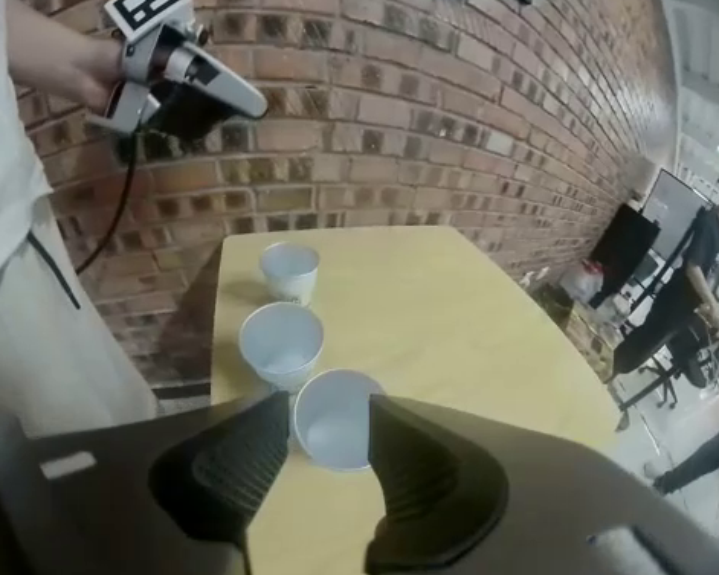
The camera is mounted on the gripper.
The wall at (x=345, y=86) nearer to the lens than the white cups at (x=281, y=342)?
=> no
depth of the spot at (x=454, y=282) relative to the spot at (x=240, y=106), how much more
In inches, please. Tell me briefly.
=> Estimated 11.3 in.
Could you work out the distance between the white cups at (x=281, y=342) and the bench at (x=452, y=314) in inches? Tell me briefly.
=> Just about 11.0 in.
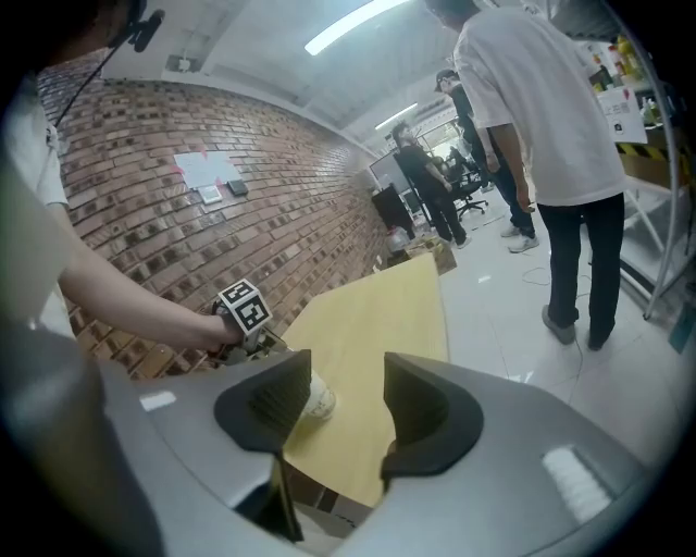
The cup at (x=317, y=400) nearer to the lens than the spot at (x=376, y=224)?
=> yes
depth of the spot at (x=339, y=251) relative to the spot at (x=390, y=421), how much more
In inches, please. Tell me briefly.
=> Estimated 42.0 in.
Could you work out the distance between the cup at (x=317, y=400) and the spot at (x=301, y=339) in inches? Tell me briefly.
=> Just about 13.3 in.
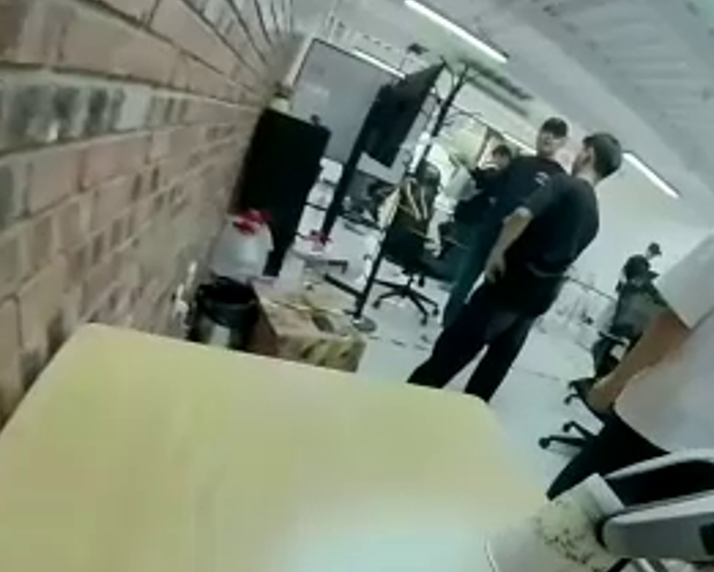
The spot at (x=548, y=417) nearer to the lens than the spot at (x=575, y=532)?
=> no
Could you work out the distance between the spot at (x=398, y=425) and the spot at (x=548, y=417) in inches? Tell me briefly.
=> Just about 88.3 in.
